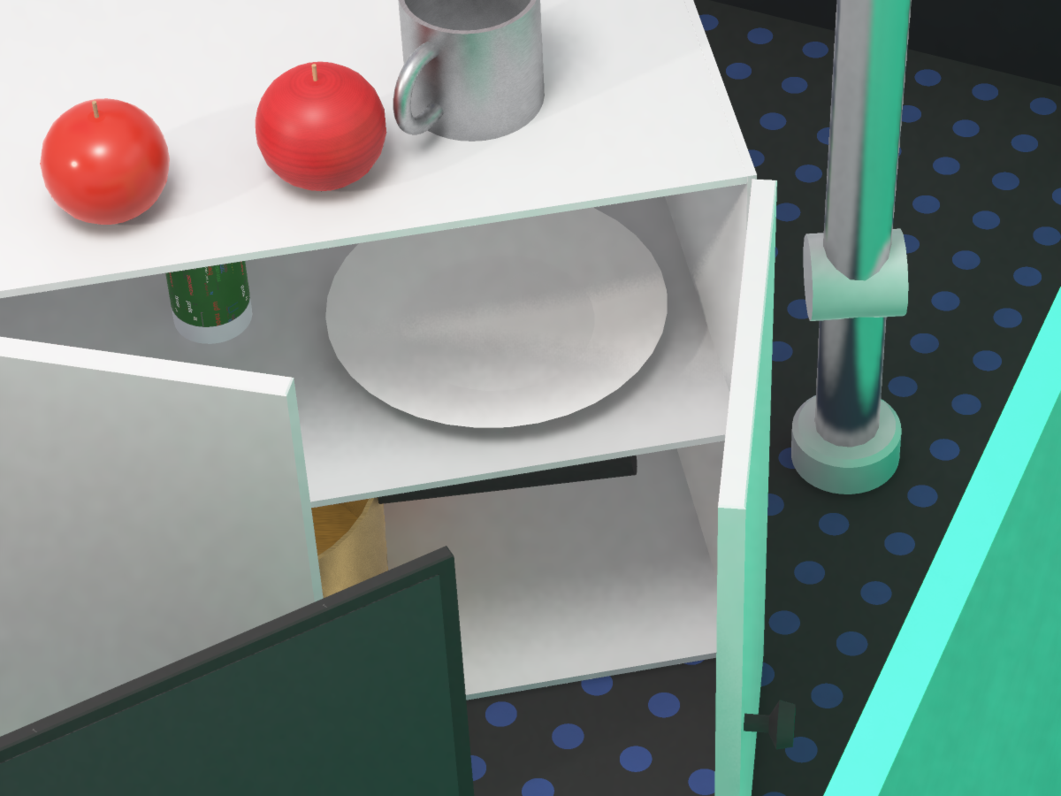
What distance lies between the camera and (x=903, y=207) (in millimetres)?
2287

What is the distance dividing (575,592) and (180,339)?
32.4 cm

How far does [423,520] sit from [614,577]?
5.59 inches

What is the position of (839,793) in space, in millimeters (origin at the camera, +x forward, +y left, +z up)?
(1197, -124, -158)

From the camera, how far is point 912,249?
2.25 meters

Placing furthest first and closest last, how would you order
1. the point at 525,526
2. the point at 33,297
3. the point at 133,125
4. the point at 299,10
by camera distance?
the point at 525,526 → the point at 33,297 → the point at 299,10 → the point at 133,125

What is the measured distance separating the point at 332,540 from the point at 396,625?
0.59 metres

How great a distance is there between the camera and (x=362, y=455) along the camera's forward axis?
183.0 cm

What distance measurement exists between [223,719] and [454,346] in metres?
0.48

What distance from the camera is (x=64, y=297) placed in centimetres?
193.8

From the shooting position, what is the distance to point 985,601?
4.314 feet

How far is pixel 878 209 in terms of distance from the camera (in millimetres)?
1906

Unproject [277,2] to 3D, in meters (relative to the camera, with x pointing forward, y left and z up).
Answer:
(1.809, 0.153, 0.239)

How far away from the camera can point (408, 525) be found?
6.785ft

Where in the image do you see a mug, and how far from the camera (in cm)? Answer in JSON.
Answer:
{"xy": [469, 67], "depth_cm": 167.4}

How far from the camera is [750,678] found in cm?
173.9

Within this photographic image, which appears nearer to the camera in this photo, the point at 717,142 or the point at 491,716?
the point at 717,142

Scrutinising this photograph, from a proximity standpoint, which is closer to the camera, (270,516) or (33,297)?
(270,516)
